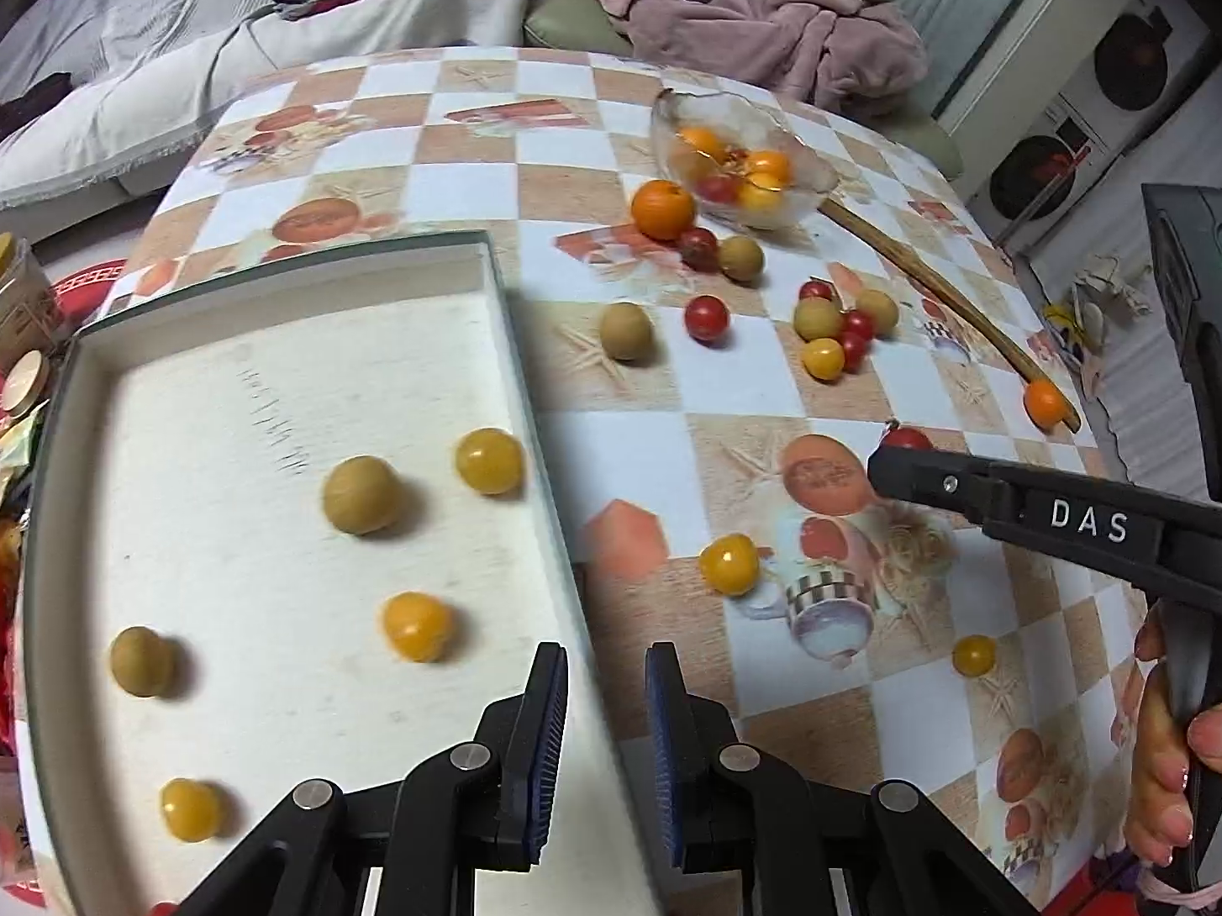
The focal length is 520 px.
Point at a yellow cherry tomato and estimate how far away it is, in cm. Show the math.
Location: (729, 562)
Edge pixels: (720, 538), (741, 594)
Size in pixels = sqrt((741 - 720)^2 + (594 - 538)^2) = 60 px
Real size ≈ 2.2 cm
Depth = focal length * real size / size in pixels = 520 * 2.2 / 60 = 19.1 cm
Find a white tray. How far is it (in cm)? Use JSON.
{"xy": [202, 414], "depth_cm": 16.5}
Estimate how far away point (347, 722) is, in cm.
14.5
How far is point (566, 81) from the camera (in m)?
0.32
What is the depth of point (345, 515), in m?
0.15
